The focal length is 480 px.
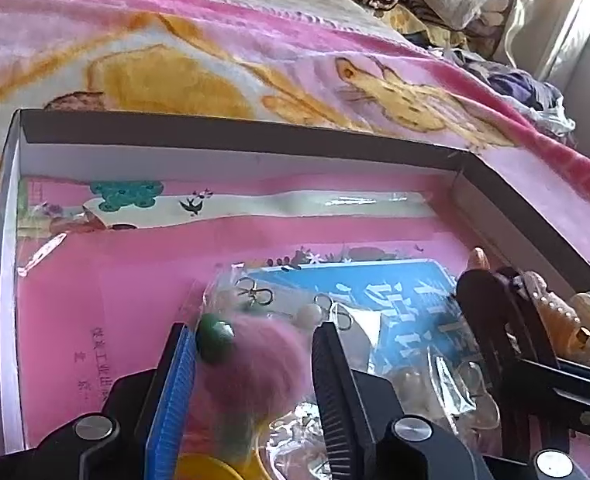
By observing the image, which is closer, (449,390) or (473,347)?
(449,390)

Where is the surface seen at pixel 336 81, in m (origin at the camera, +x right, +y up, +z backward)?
(0.047, 0.169, -0.490)

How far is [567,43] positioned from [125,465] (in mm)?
1981

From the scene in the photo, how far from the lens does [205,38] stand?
17.67 inches

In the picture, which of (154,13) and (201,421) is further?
(154,13)

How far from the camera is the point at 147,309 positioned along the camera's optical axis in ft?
0.57

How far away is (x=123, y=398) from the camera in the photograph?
8.5 centimetres

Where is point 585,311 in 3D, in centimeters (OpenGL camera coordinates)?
(15.9, -3.9, -22.4)

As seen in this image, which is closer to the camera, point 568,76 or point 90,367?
point 90,367

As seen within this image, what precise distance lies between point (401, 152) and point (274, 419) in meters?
0.22

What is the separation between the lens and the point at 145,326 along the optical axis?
16.8 cm

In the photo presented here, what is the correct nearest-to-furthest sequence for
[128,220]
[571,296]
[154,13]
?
[128,220] → [571,296] → [154,13]

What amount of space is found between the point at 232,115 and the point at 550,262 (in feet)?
0.79

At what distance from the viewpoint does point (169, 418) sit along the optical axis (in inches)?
3.25

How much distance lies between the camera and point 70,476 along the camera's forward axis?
6.0 cm

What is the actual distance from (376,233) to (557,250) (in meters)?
0.12

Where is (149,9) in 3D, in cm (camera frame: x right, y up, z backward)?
(-15.8, 25.6, -47.0)

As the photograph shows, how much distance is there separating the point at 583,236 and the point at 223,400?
1.292 feet

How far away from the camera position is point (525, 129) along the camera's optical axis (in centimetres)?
53.7

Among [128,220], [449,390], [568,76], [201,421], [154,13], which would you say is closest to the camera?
[201,421]

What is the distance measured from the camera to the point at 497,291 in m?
0.19

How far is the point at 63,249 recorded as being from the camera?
0.594ft

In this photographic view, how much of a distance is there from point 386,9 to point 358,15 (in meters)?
0.63
